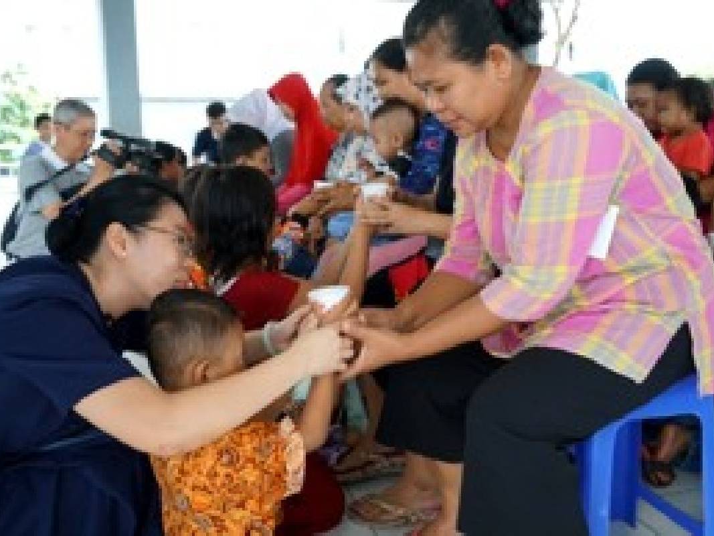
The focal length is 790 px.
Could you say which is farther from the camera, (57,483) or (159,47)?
(159,47)

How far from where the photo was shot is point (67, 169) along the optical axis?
3829 mm

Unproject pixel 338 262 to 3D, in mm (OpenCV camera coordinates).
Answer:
(-48, -15, 2099)

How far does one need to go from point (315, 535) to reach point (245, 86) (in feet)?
23.4

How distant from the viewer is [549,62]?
5.74ft

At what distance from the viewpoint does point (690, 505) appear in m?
2.02

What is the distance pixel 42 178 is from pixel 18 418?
288 cm

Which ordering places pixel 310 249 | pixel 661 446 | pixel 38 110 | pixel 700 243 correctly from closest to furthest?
pixel 700 243 → pixel 661 446 → pixel 310 249 → pixel 38 110

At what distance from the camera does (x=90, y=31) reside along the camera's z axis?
7.75 metres

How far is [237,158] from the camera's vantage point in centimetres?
312

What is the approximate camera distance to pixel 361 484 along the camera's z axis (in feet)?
7.20

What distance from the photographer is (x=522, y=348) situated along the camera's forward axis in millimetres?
1395

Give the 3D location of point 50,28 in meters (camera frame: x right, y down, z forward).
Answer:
(-3.11, -2.42, 8.03)

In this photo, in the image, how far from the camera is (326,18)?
8491mm

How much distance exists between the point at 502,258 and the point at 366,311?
303 mm

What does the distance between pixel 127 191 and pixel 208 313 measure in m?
0.25

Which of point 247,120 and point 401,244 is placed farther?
point 247,120

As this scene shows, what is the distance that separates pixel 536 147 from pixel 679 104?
190 centimetres

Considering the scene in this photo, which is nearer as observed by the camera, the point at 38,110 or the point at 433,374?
the point at 433,374

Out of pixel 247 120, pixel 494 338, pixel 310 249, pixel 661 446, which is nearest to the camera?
pixel 494 338

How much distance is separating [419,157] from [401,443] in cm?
103

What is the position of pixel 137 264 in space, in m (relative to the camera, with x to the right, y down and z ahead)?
(-0.37, -0.01, 1.34)

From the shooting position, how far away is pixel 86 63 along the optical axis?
786 centimetres
